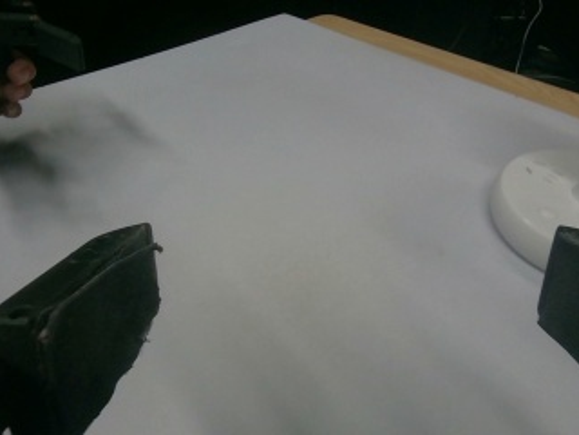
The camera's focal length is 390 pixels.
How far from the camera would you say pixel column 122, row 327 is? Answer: 7.4cm
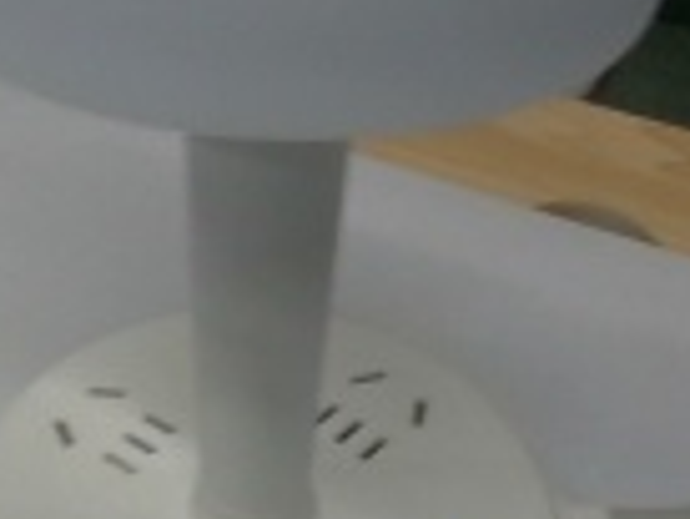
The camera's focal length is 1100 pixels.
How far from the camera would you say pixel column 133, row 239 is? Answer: 31.1cm
